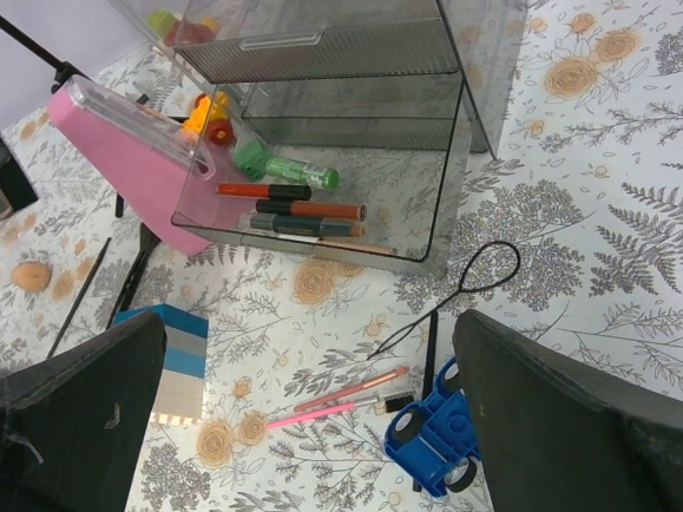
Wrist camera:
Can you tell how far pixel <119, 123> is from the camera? 41.7cm.
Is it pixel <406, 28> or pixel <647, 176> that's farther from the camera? Pixel <647, 176>.
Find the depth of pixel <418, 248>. 43.8cm.
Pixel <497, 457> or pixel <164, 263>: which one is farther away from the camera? Pixel <164, 263>.
